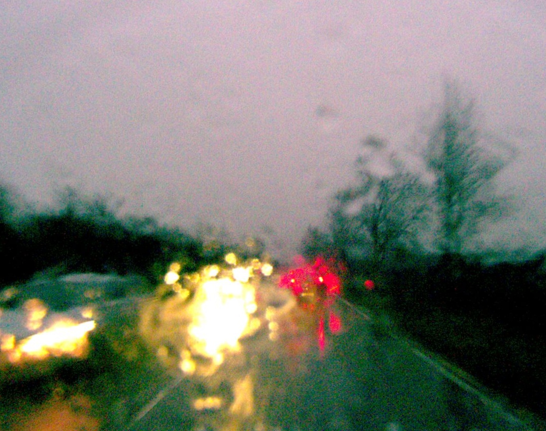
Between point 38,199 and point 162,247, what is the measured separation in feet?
56.5

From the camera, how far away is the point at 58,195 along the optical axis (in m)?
30.6

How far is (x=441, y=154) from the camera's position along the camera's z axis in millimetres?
19583

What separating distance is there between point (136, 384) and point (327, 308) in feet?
42.0

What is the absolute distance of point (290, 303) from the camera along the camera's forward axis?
1903cm

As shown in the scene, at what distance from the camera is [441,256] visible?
1926 centimetres

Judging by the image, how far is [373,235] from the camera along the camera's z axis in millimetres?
34058

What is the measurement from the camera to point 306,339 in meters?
18.7

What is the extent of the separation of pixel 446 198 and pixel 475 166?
5.07 feet

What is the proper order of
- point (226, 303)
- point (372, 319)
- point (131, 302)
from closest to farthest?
point (131, 302)
point (372, 319)
point (226, 303)

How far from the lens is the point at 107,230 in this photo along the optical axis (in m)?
27.0

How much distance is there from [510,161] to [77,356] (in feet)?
57.4

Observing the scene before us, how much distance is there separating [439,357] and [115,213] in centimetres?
2930

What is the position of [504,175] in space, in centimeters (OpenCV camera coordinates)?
(862, -144, 1819)

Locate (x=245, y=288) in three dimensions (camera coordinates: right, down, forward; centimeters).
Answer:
(-153, 415, 2780)

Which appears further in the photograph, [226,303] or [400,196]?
[400,196]

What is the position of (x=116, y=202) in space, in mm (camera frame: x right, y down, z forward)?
(-10514, -780, 33878)

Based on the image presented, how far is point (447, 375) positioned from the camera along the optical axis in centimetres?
682

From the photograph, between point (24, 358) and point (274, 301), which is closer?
point (24, 358)

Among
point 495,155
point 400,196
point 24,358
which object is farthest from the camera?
point 400,196

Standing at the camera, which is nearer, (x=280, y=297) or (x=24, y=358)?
(x=24, y=358)

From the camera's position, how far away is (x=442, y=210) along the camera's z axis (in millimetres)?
19272

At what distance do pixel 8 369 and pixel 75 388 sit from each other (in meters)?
0.98
